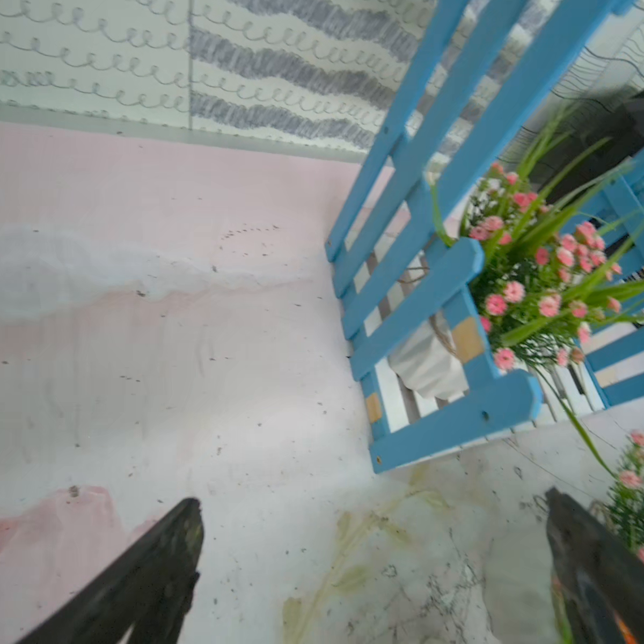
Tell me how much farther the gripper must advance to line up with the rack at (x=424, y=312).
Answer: The rack at (x=424, y=312) is 13.9 cm ahead.
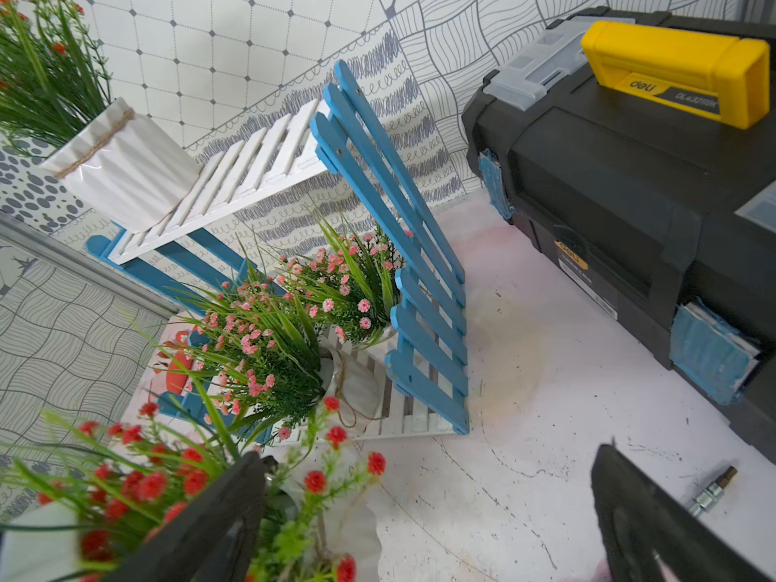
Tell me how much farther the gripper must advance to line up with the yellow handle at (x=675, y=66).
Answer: The yellow handle at (x=675, y=66) is 18.8 cm ahead.
